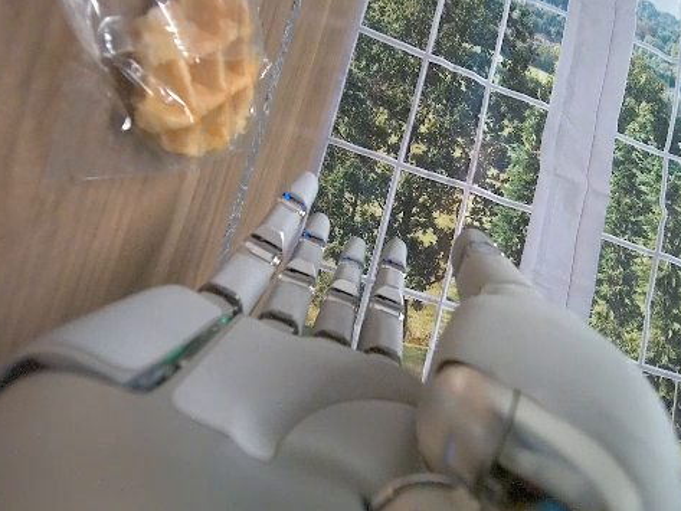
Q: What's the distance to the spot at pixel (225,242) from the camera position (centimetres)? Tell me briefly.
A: The depth of the spot at pixel (225,242) is 26.9 cm.
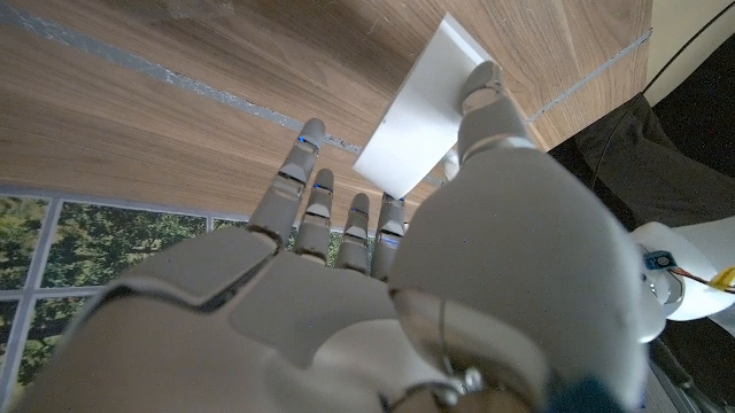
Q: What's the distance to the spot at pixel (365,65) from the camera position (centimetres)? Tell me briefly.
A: The depth of the spot at pixel (365,65) is 35.4 cm.
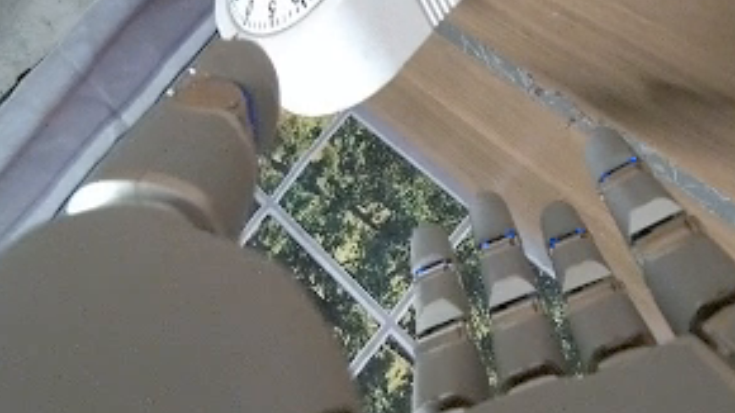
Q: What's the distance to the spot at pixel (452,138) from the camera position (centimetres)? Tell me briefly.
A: The depth of the spot at pixel (452,138) is 43.0 cm.
